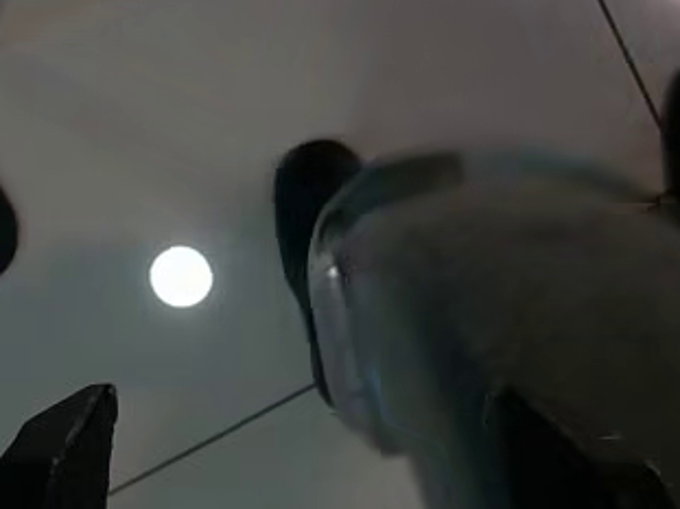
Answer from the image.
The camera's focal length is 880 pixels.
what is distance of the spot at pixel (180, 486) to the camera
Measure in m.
0.648
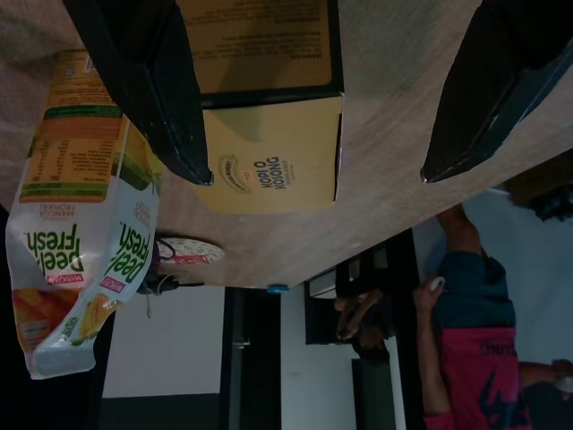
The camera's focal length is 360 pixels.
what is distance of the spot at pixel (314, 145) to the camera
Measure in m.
0.185
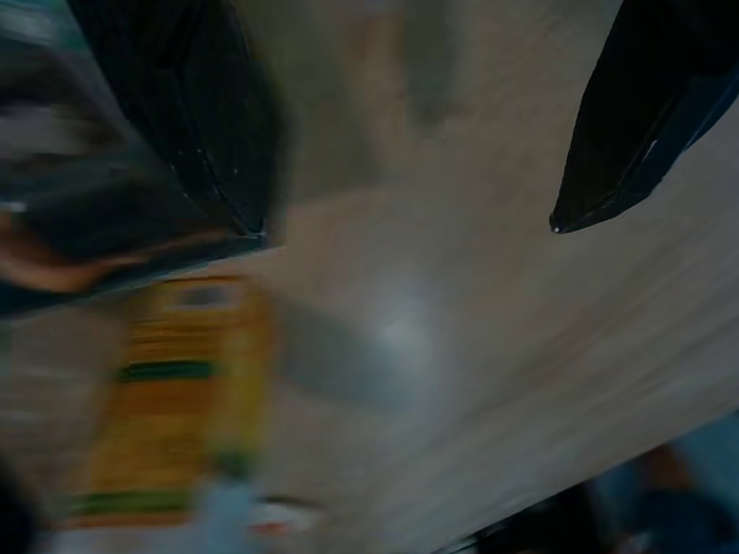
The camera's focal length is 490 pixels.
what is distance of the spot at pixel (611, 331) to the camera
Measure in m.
0.348
